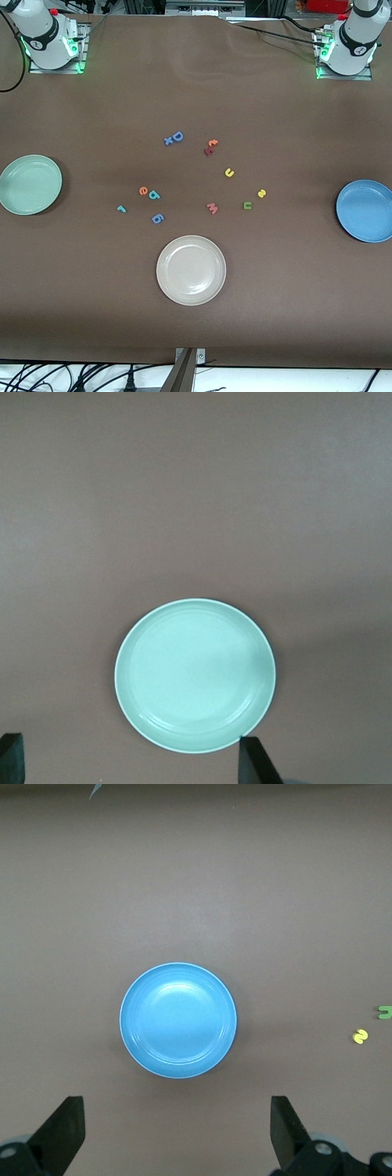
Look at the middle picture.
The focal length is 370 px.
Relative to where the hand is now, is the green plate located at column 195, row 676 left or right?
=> I'm going with right.
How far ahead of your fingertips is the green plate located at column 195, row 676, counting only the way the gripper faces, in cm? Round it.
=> Estimated 30 cm.
